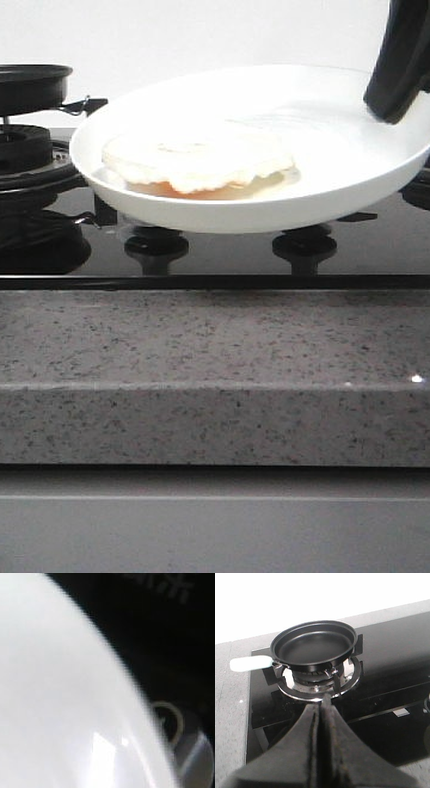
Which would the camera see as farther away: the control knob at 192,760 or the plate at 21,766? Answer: The control knob
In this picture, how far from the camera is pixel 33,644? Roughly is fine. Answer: 135 millimeters
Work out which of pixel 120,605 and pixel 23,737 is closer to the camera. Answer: Pixel 23,737
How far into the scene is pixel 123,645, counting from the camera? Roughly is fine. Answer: 217 millimeters
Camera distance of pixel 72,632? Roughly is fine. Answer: 127 millimeters
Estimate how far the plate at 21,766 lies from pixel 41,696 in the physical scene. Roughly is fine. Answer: 21 millimeters
